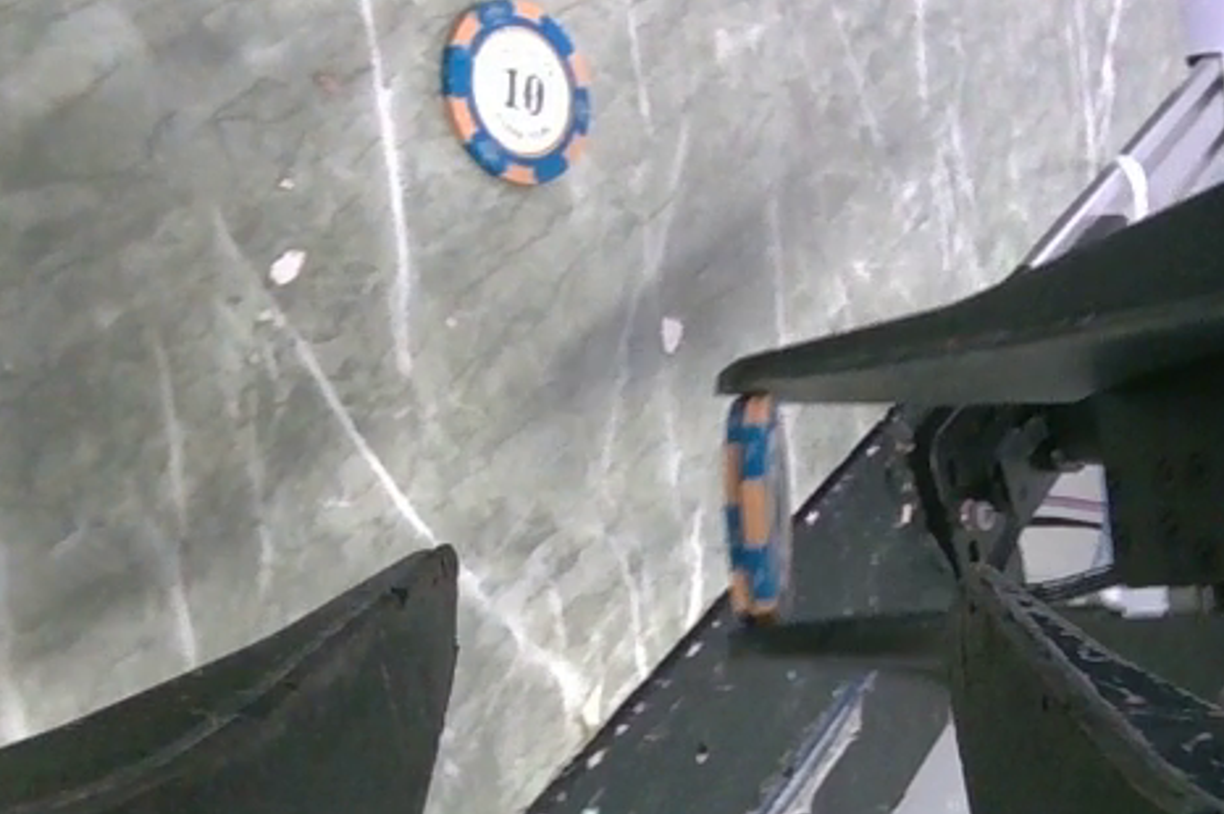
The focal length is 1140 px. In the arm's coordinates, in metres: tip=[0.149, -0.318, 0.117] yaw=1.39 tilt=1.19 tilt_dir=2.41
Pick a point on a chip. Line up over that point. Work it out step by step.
Chip: at (513, 64)
Going straight down, the gripper lands at: (274, 540)
Offset right in the image ≈ 0.048 m
Offset up in the image ≈ 0.103 m
Image right, in the arm's axes = (cos(yaw), sin(yaw)) = (cos(1.39), sin(1.39)) = (0.180, 0.984)
Image up, in the arm's axes = (-sin(yaw), cos(yaw)) = (-0.984, 0.180)
Move = offset right × image right + offset up × image up = 0.048 × (0.180, 0.984) + 0.103 × (-0.984, 0.180) = (-0.093, 0.066) m
New position = tip + move = (0.149, -0.318) + (-0.093, 0.066) = (0.056, -0.252) m
Distance to move = √((-0.093)² + 0.066²) = 0.114 m
Lined up before moving (within 0.02 m)? 0.114 ≥ 0.02, so no
